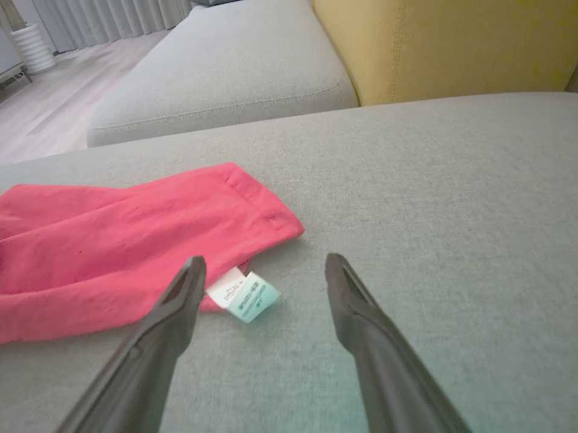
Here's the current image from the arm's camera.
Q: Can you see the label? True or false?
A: True
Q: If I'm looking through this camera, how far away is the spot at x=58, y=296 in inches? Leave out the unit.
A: 6.5
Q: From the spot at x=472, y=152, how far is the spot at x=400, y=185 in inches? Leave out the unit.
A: 3.3
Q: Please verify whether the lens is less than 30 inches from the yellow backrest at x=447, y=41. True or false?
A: True
